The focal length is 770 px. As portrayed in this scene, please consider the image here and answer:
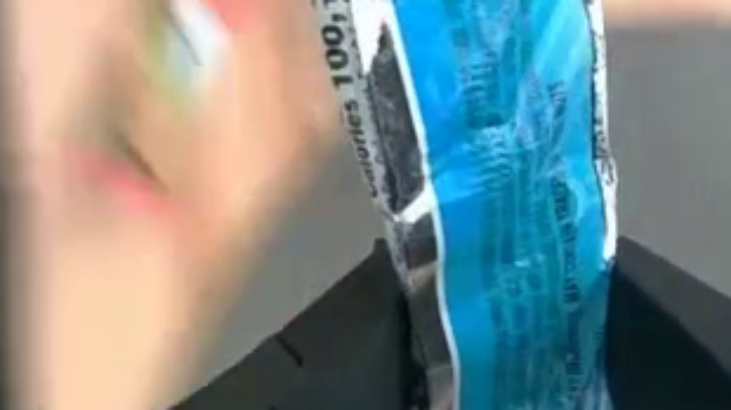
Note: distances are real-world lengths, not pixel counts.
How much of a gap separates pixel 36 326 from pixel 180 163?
3.33 inches

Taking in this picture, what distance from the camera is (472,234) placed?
8.3 centimetres

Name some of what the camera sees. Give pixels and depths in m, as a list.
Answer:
- bright blue granola bar (477,57): 0.078 m

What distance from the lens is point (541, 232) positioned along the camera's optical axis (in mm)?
83

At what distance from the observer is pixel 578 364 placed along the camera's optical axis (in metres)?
0.09

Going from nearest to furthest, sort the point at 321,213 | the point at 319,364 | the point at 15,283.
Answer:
the point at 319,364
the point at 321,213
the point at 15,283

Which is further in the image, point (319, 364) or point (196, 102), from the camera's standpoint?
point (196, 102)

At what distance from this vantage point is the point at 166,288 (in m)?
0.31

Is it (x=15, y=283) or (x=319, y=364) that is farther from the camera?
(x=15, y=283)

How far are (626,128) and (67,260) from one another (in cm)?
22.5

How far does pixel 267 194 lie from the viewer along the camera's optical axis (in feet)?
1.00

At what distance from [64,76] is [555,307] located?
0.30 meters

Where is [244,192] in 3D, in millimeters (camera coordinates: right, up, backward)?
(-47, 5, -307)

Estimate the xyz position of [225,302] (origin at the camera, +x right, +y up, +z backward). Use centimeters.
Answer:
(-5.2, -3.7, -30.1)

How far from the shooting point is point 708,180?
0.27 metres

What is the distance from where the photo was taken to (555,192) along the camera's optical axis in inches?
3.24

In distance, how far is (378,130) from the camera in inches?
3.20
